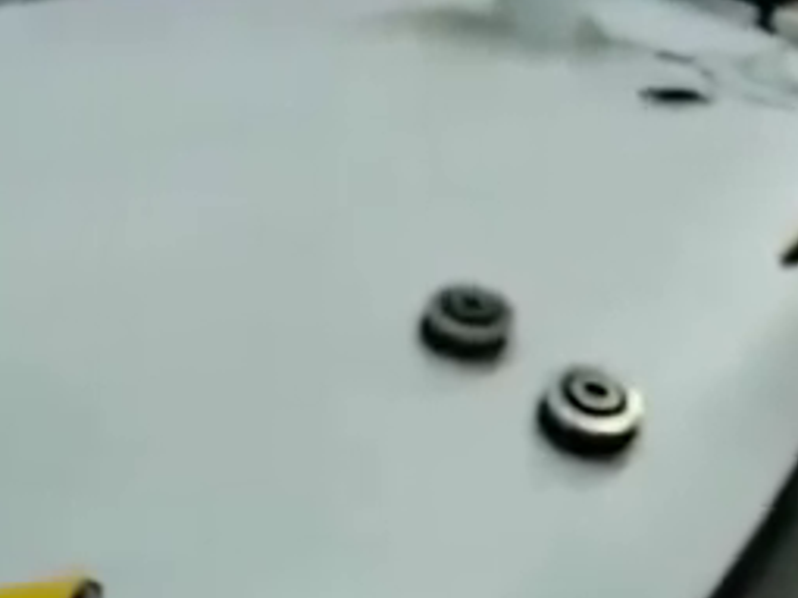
The small metal wheel at 589,411 is approximately 4.0 cm in width.
The small metal wheel at 589,411 appears at a camera distance of 26.2 cm.
